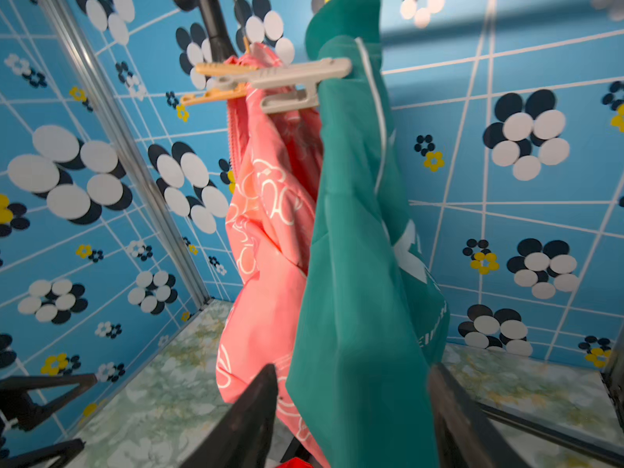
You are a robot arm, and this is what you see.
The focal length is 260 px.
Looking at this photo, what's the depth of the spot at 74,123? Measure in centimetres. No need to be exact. It's 73 centimetres away.
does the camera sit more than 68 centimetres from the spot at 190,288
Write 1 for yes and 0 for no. 1
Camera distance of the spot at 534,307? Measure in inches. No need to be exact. The depth is 20 inches.
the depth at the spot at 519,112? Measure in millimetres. 368 millimetres, roughly.
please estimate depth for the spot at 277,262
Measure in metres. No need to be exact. About 0.19 metres from the camera.
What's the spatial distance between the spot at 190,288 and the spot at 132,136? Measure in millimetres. Around 491 millimetres.
